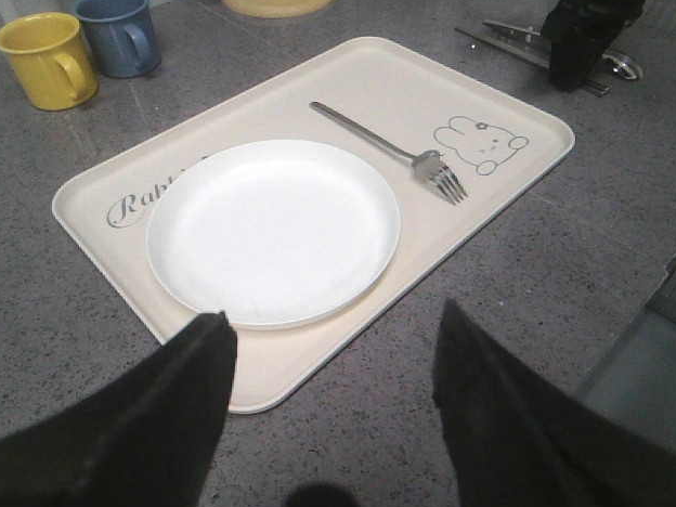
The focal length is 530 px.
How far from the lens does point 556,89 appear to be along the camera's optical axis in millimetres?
524

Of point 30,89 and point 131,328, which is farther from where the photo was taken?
point 30,89

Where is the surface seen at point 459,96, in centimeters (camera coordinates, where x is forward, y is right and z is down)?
(51.7, 11.9, -15.4)

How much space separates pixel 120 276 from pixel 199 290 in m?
0.061

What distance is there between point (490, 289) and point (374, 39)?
13.17 inches

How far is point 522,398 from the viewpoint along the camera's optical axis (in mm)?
84

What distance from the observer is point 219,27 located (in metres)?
0.627

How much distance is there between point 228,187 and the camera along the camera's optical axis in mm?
433

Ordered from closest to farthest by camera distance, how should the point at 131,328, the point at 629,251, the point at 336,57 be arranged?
the point at 131,328 < the point at 629,251 < the point at 336,57

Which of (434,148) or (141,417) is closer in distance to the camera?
(141,417)

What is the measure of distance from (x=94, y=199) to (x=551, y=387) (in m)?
0.421

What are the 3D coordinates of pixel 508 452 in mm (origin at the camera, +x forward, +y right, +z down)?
(85, 27, 31)

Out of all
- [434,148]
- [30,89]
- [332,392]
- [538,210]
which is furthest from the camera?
[30,89]

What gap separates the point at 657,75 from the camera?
0.535m

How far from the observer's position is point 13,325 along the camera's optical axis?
14.12 inches

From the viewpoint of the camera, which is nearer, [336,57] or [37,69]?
[37,69]

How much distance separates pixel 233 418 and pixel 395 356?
10.5cm

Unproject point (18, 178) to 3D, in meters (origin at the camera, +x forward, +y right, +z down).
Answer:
(0.456, -0.274, -0.065)

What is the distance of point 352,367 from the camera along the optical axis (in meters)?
0.334

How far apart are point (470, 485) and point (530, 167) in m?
0.392

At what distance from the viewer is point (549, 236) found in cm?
40.0

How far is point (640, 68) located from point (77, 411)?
2.029ft

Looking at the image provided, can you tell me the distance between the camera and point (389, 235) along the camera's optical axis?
38.7 centimetres
